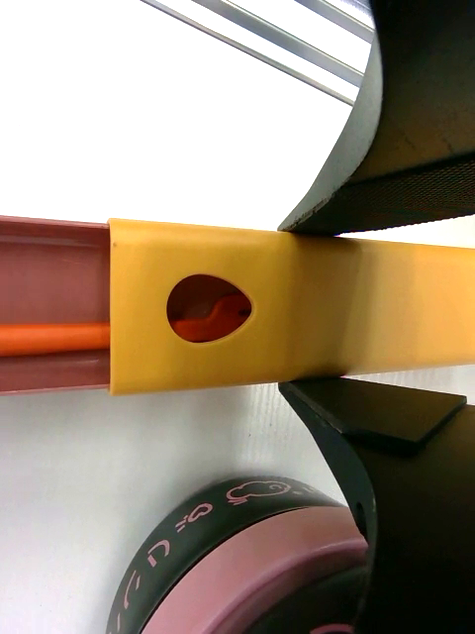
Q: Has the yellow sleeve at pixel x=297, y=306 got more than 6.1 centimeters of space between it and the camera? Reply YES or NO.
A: YES.
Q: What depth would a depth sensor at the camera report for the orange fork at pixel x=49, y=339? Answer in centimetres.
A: About 10.9 centimeters.
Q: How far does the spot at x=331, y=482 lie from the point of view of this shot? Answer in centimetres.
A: About 19.0 centimeters.
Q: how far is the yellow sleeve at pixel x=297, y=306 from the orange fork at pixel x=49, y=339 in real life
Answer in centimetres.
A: About 7.4 centimeters.
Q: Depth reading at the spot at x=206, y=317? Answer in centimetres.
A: About 11.7 centimeters.
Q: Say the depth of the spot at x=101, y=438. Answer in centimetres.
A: About 15.6 centimeters.
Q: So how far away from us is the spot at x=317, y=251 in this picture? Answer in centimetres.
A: About 12.5 centimeters.
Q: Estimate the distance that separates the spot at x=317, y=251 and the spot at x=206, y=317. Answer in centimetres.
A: About 4.1 centimeters.
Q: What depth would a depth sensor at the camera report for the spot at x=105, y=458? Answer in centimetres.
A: About 15.6 centimeters.
